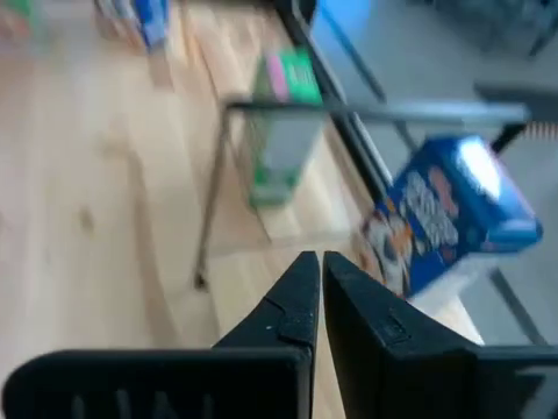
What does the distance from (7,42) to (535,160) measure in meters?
2.567

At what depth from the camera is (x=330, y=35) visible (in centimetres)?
247.4

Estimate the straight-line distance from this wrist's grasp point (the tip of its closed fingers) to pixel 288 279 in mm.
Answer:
26

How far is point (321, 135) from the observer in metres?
0.455

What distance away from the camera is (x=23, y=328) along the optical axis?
25.5cm

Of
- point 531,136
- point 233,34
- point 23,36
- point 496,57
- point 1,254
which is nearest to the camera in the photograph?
point 1,254

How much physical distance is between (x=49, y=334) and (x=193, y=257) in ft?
0.366

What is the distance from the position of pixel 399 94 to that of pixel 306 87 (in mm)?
2177

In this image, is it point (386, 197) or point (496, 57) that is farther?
point (496, 57)

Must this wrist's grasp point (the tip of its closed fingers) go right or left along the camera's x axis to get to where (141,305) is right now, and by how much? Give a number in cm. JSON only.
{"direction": "left", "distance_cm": 11.5}

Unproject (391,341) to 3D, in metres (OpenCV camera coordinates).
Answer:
(0.018, 0.021, 0.060)

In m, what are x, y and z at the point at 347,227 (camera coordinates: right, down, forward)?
(0.068, 0.018, 0.380)

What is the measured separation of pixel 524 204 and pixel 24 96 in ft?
1.398

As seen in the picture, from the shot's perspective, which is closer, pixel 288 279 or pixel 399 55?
pixel 288 279

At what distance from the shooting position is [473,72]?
106.24 inches

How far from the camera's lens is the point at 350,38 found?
252.8cm

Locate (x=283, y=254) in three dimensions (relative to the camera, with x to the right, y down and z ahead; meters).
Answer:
(0.003, 0.034, 0.289)

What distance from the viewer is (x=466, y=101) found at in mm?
2419

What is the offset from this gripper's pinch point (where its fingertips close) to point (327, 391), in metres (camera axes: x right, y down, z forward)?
(0.017, 0.096, 0.129)

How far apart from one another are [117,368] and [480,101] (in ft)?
9.429

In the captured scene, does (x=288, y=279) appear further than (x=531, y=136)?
No

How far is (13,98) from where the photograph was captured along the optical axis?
14.36 inches

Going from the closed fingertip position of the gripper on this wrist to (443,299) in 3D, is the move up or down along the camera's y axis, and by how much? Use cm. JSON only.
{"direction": "down", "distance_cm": 4.3}

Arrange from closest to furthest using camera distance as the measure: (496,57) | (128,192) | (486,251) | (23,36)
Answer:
(486,251)
(128,192)
(23,36)
(496,57)

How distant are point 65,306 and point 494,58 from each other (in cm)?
349.3

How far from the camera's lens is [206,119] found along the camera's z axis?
1.373ft

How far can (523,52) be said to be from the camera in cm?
314.2
